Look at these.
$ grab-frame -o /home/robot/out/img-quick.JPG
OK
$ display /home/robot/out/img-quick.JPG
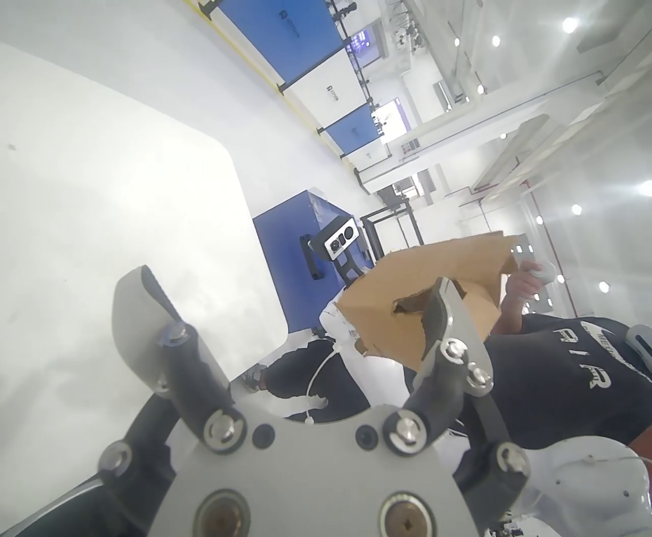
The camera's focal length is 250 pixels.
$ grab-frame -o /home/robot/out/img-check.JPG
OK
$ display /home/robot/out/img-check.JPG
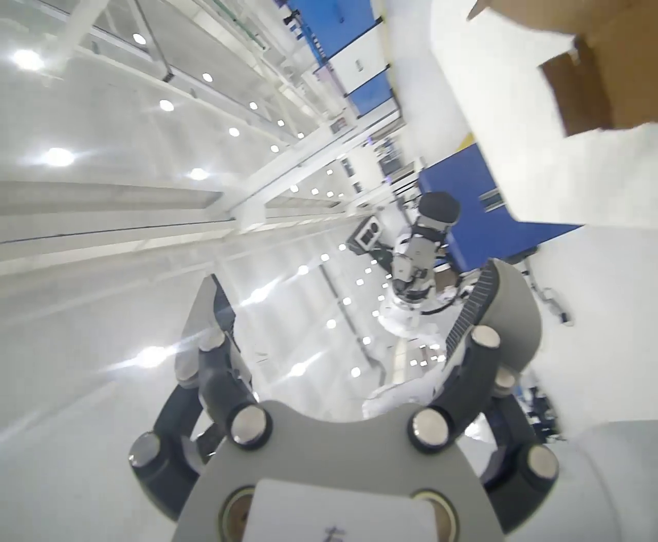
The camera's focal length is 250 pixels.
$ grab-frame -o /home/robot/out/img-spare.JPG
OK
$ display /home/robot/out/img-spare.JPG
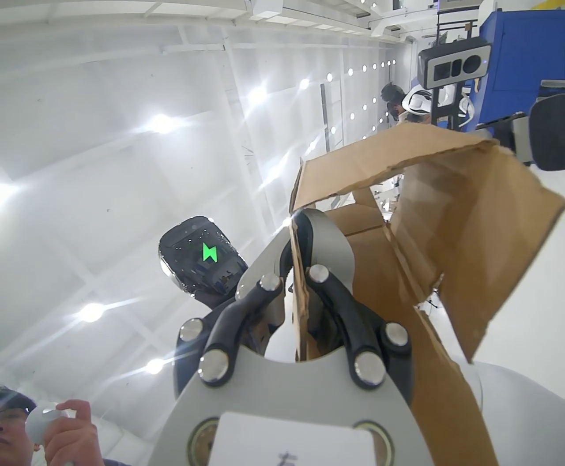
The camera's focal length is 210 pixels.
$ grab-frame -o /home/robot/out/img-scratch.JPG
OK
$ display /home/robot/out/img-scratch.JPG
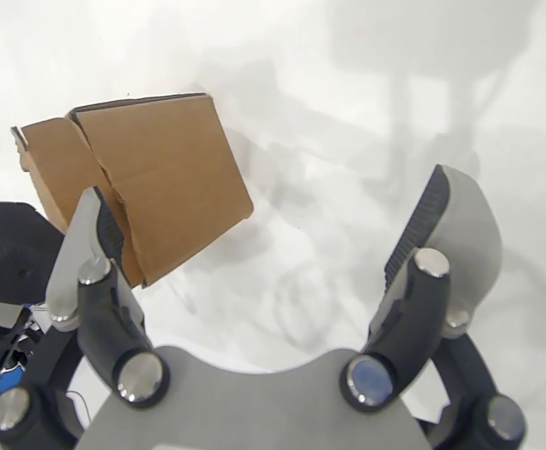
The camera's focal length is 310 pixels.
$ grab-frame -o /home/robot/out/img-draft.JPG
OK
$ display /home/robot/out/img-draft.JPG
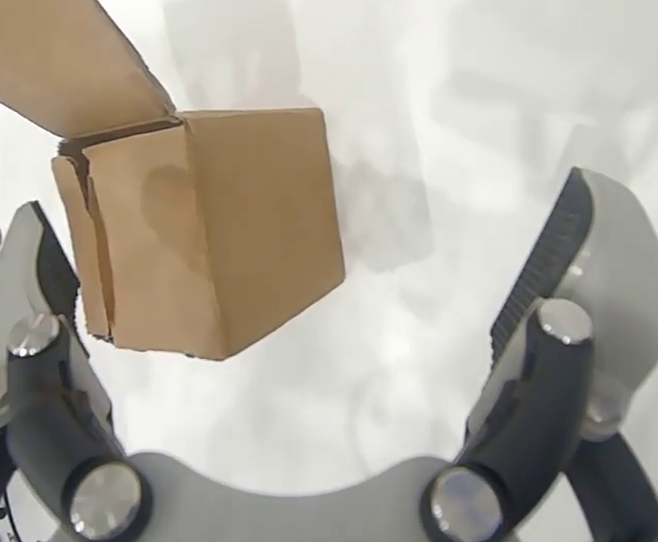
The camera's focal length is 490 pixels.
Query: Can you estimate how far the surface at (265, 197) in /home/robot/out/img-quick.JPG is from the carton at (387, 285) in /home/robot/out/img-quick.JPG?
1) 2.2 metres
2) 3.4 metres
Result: 1) 2.2 metres
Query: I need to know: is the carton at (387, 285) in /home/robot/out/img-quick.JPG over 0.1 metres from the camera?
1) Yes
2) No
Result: 1) Yes
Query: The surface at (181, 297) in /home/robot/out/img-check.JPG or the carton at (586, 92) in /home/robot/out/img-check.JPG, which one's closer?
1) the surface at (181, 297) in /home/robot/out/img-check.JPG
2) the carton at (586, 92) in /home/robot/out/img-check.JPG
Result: 2) the carton at (586, 92) in /home/robot/out/img-check.JPG
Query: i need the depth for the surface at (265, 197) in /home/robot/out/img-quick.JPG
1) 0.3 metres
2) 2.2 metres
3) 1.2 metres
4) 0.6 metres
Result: 2) 2.2 metres
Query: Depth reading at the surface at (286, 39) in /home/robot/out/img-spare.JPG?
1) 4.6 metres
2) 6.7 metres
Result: 1) 4.6 metres
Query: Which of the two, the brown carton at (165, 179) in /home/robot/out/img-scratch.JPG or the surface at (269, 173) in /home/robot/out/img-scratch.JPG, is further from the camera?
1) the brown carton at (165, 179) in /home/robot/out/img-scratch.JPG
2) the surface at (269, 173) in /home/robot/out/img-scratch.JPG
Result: 2) the surface at (269, 173) in /home/robot/out/img-scratch.JPG
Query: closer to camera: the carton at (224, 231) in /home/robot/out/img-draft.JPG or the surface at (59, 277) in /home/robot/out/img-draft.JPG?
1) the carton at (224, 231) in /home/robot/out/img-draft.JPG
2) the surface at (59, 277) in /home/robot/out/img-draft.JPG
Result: 2) the surface at (59, 277) in /home/robot/out/img-draft.JPG
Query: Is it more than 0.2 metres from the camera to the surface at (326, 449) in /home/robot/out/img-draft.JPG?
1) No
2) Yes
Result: 2) Yes
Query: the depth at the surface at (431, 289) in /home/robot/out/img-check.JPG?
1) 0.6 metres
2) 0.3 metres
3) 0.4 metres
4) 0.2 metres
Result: 3) 0.4 metres
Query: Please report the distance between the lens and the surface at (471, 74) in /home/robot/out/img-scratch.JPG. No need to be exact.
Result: 0.1 metres
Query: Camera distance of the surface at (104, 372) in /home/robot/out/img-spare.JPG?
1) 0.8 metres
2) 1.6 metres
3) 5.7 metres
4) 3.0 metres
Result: 4) 3.0 metres
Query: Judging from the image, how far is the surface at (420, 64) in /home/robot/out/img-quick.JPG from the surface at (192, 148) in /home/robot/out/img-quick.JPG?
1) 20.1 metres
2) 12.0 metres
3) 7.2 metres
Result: 3) 7.2 metres
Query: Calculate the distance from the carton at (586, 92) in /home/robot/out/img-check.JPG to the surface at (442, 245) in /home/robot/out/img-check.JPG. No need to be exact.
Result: 0.2 metres
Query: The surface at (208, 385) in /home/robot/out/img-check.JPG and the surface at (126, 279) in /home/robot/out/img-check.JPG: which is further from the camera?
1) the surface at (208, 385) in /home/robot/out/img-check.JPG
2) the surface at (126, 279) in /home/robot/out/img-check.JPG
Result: 2) the surface at (126, 279) in /home/robot/out/img-check.JPG
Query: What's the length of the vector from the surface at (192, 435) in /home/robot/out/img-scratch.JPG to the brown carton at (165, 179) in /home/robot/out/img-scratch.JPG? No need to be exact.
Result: 0.1 metres
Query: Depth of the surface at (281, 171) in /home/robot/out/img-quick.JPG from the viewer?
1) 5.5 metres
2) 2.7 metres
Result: 2) 2.7 metres
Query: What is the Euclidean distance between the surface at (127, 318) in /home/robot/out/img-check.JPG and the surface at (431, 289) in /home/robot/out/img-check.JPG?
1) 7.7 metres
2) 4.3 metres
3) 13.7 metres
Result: 2) 4.3 metres
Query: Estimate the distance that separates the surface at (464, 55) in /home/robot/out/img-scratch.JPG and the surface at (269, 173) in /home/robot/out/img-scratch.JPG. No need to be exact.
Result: 0.1 metres
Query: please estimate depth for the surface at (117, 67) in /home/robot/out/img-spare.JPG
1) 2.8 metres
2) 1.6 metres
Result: 1) 2.8 metres
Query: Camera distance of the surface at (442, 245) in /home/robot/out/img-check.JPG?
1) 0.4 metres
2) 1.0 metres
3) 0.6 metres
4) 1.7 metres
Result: 1) 0.4 metres
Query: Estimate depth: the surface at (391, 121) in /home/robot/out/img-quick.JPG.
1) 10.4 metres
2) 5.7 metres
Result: 2) 5.7 metres
